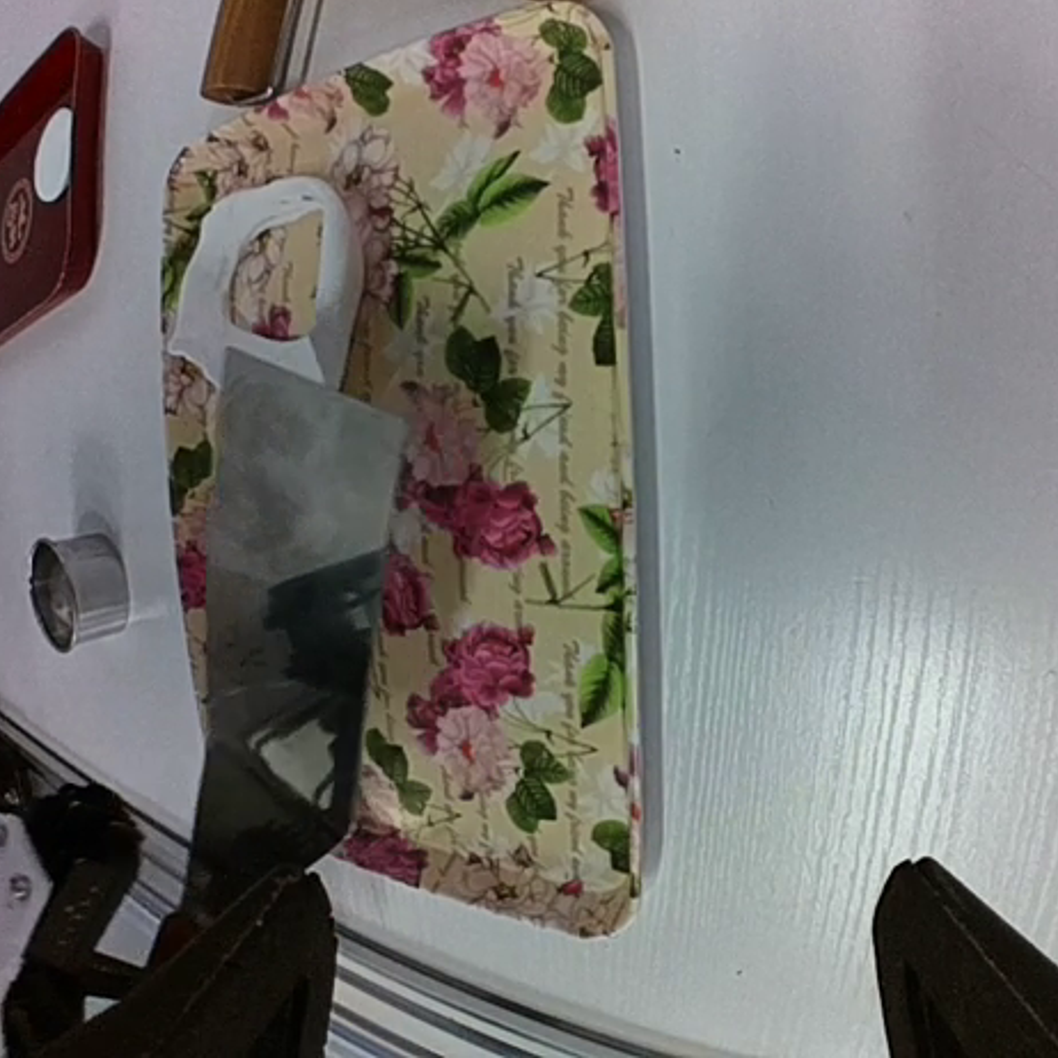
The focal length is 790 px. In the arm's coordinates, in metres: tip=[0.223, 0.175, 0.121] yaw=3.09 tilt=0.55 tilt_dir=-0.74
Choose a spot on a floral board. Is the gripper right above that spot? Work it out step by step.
Floral board: at (468, 143)
Spot straight below the gripper: (816, 646)
Error right in the image ≈ -0.108 m
Error up in the image ≈ 0.151 m
Image right, in the arm's axes = (cos(yaw), sin(yaw)) = (cos(3.09), sin(3.09)) = (-0.999, 0.052)
Image up, in the arm's axes = (-sin(yaw), cos(yaw)) = (-0.052, -0.999)
Move = error right × image right + error up × image up = -0.108 × (-0.999, 0.052) + 0.151 × (-0.052, -0.999) = (0.100, -0.156) m
Target = tip + move = (0.223, 0.175) + (0.100, -0.156) = (0.323, 0.019) m
Length of the move = √(0.100² + (-0.156)²) = 0.185 m
Lined up (within 0.02 m)? 0.185 ≥ 0.02, so no
